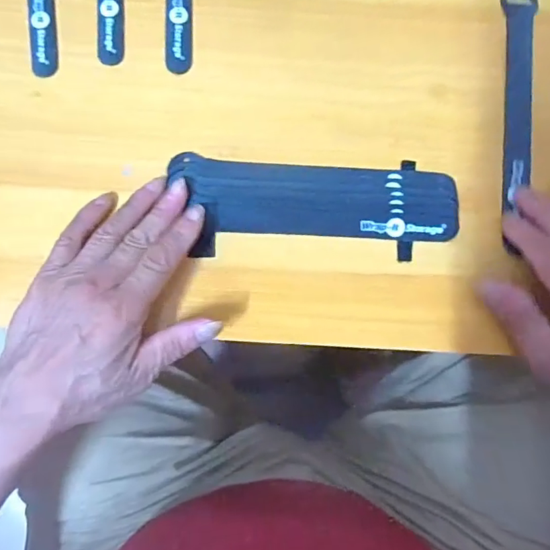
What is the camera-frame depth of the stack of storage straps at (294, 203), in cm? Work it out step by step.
Edges: (167, 182), (458, 203)
Physical size across the line of sight: about 20.4 cm
Size in the image = sqrt((458 - 167)^2 + (203 - 182)^2) = 292 px
Focal length: about 470 px
Distance from the camera = focal length * physical size / size in the image = 470 * 20.4 / 292 = 32.8 cm
